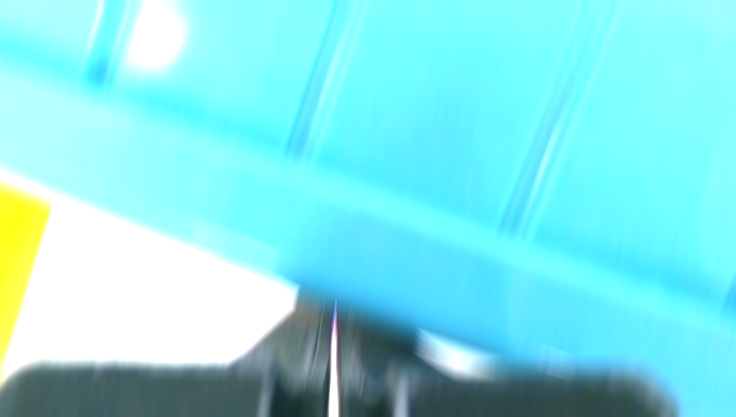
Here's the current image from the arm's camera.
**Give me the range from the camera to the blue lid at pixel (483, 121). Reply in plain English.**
Along the camera's viewing axis, the blue lid at pixel (483, 121) is 3.3 inches out.

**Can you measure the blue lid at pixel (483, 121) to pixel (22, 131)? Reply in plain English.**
The blue lid at pixel (483, 121) and pixel (22, 131) sit about 3.3 inches from each other.

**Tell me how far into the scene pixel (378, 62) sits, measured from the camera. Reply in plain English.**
The distance between the lens and pixel (378, 62) is 3.3 inches.

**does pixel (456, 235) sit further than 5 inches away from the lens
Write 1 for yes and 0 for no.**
0

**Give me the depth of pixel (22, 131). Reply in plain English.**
The distance between the camera and pixel (22, 131) comes out to 3.2 inches.

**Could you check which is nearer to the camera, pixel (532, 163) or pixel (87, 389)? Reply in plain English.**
Between pixel (87, 389) and pixel (532, 163), the nearer to the camera turns out to be pixel (87, 389).

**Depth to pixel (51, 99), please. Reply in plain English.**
The distance between the lens and pixel (51, 99) is 3.2 inches.

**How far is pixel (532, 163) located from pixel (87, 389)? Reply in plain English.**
The distance separating pixel (532, 163) and pixel (87, 389) is roughly 3.0 inches.

